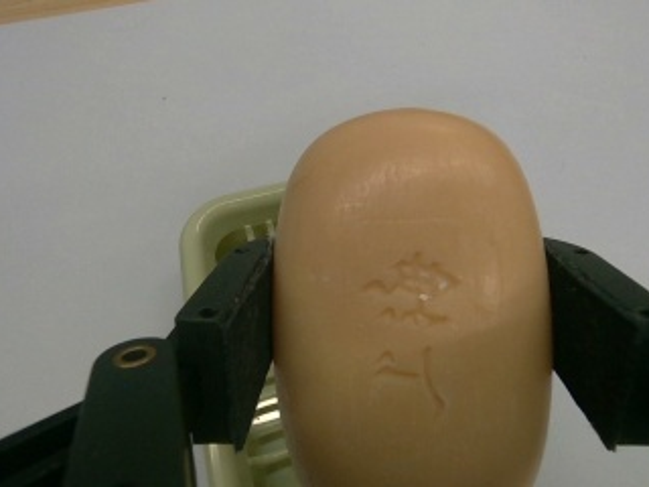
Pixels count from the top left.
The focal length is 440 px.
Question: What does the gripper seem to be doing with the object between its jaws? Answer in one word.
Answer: Grasping

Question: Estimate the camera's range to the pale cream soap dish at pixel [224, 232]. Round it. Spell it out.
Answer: eighteen centimetres

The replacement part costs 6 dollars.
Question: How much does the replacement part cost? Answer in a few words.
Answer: 6 dollars

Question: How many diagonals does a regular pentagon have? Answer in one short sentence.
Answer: A regular pentagon has five diagonals.

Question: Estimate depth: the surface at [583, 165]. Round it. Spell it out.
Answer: twenty-one centimetres

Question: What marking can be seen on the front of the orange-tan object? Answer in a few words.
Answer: Engraved written characters

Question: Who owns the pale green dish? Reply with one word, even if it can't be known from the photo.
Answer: Unknown

